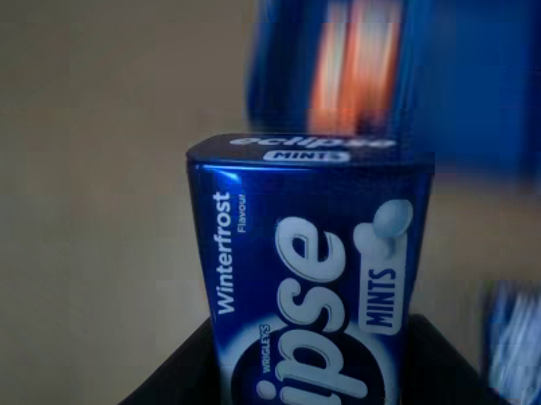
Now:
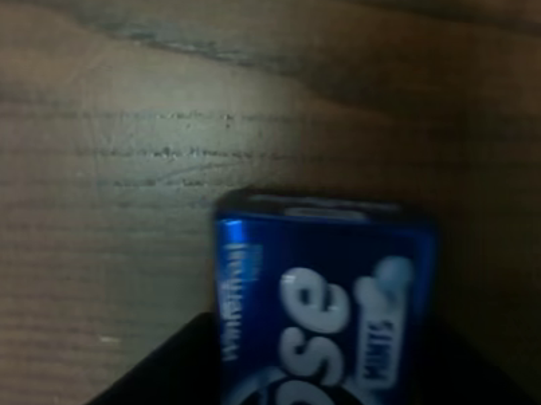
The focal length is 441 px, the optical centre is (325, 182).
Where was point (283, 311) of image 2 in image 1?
moved
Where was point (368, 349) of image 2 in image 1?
on the gripper
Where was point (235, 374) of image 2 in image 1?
on the gripper
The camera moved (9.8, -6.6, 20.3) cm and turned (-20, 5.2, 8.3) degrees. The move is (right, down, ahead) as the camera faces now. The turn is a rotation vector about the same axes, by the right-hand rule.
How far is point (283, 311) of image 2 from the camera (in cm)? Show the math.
Same point in image 1: it moved, so can't triangulate
Estimated depth ≈ 7.2 cm
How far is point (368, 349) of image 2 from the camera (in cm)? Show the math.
Same point in image 1: it moves with the camera, so can't triangulate
Estimated depth ≈ 7.3 cm
